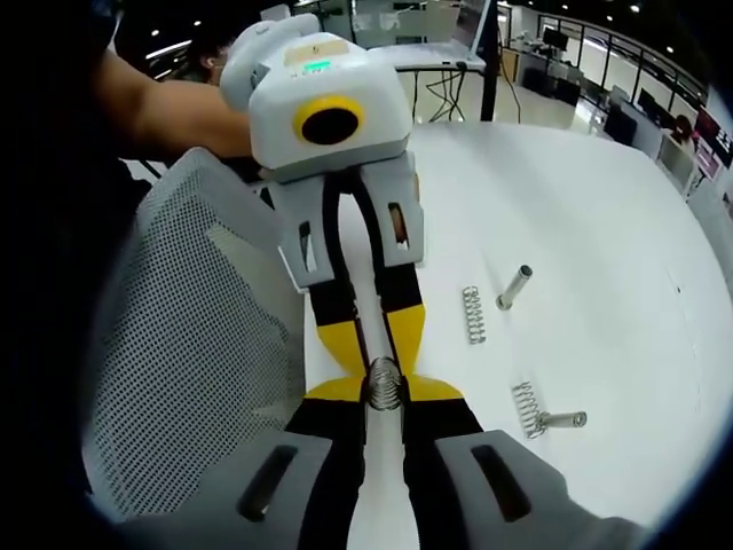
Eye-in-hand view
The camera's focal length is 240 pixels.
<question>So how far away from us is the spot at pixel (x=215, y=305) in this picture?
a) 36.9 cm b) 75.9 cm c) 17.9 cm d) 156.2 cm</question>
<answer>c)</answer>
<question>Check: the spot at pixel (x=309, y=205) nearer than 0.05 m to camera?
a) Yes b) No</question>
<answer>b)</answer>
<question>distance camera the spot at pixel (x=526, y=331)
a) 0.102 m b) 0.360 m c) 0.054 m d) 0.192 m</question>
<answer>d)</answer>
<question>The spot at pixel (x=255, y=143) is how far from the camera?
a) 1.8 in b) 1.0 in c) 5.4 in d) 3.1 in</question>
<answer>d)</answer>
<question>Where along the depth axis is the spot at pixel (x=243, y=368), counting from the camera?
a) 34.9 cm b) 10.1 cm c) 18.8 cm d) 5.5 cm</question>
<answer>c)</answer>
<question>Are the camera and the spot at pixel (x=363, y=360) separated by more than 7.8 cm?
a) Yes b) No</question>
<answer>a)</answer>
